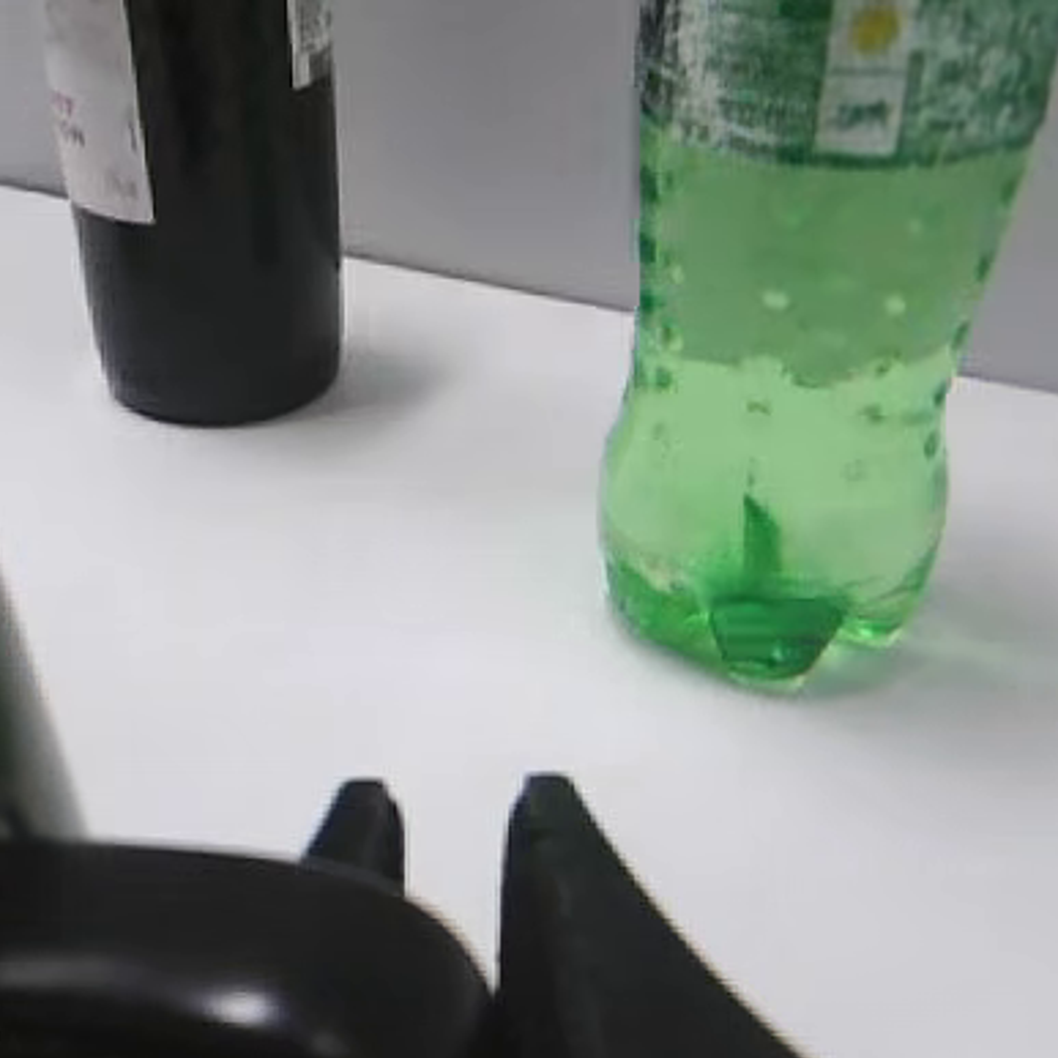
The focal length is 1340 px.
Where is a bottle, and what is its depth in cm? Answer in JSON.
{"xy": [195, 107], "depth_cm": 26.9}
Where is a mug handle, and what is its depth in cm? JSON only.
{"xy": [285, 1004], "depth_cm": 6.8}
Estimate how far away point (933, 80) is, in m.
0.171
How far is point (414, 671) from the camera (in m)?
0.237
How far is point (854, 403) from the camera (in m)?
0.202
